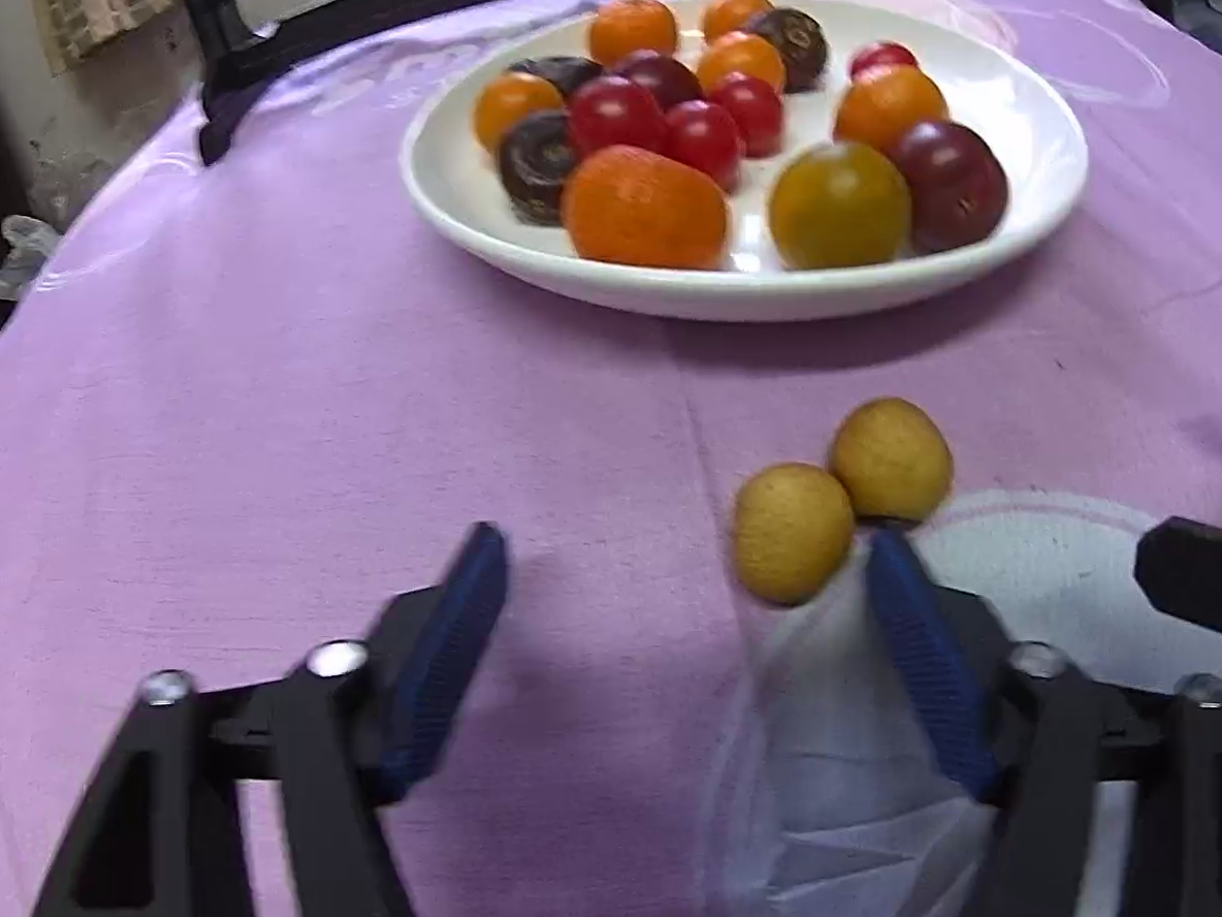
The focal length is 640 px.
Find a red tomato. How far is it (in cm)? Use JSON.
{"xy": [754, 106], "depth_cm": 21.3}
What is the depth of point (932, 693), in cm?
8.0
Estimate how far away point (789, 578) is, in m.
0.115
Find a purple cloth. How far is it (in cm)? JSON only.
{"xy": [256, 400], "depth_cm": 17.1}
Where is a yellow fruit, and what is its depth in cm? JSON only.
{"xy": [795, 522], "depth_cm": 11.7}
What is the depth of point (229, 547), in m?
0.137
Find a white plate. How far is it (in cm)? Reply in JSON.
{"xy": [1001, 97], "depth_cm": 23.1}
